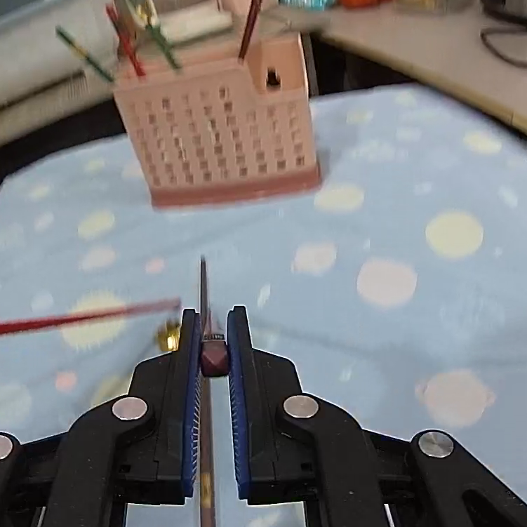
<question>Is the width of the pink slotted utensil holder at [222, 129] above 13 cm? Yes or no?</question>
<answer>yes</answer>
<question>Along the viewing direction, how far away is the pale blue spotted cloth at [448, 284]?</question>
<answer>29.2 cm or so.</answer>
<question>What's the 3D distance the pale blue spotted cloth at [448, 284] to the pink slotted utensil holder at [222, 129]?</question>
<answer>It's about 24.2 cm.</answer>
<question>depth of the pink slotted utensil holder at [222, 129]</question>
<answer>Close to 40.3 cm.</answer>
